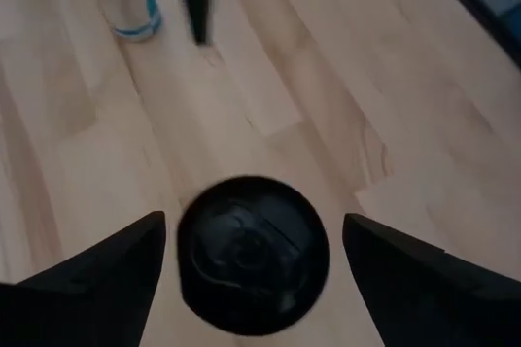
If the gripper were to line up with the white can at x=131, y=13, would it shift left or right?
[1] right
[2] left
2

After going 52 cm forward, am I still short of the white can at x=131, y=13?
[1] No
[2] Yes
1

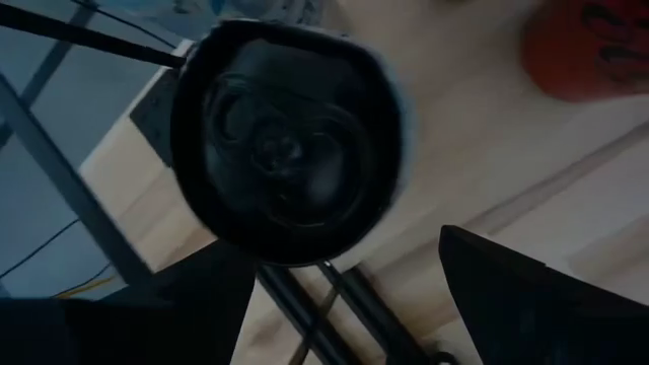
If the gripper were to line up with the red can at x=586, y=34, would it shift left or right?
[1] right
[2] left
1

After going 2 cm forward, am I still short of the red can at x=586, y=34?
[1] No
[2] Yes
2

